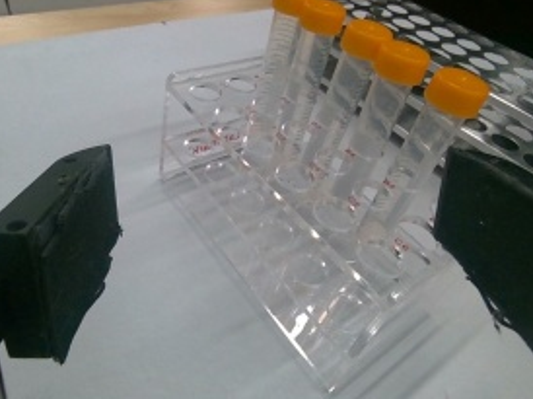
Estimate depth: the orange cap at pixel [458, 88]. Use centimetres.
roughly 15.5 cm
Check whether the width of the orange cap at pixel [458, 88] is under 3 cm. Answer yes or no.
yes
